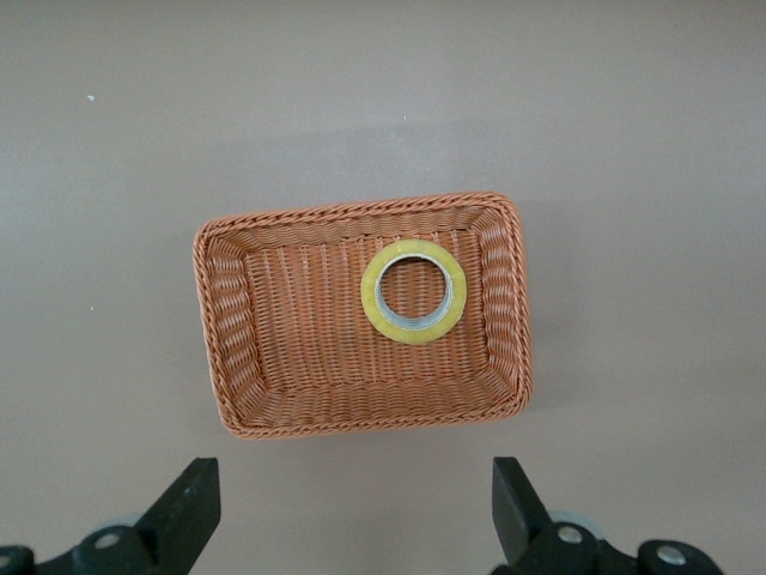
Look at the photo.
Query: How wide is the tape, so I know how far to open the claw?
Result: about 11.1 cm
